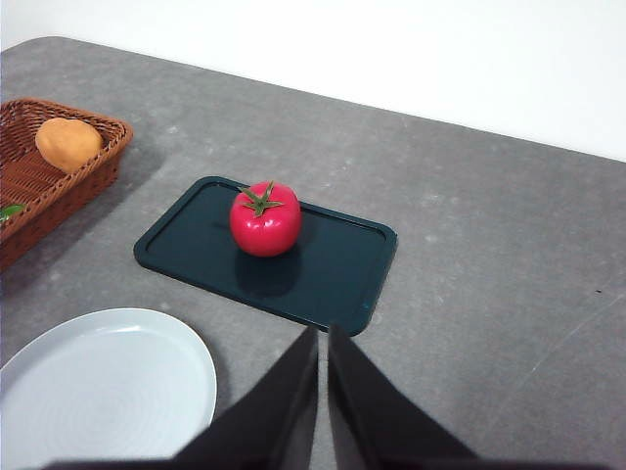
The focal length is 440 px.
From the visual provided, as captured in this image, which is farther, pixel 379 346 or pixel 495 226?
pixel 495 226

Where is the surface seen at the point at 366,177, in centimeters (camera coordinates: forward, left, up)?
(61.4, -6.3, 7.8)

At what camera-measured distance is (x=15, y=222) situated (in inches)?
17.02

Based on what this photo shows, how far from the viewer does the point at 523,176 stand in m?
0.631

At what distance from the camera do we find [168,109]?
28.17 inches

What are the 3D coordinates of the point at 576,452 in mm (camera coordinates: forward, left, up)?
(362, -210, -180)

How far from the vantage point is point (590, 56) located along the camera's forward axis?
0.603 meters

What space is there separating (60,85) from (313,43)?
43.7 cm

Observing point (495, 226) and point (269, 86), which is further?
point (269, 86)

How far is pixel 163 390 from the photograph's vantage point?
0.377 metres

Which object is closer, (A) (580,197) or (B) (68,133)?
(B) (68,133)

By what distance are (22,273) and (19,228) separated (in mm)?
58

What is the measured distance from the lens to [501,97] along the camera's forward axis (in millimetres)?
680

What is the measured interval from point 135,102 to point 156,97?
34 millimetres

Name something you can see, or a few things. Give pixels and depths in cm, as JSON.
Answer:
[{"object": "tomato", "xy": [265, 218], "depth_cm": 45.2}, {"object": "grey plate", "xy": [99, 387], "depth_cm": 37.7}, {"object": "tray", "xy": [337, 269], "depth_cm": 48.5}]

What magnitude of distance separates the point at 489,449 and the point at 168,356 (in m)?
0.284

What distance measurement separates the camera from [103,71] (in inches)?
31.28

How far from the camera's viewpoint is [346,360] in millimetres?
98
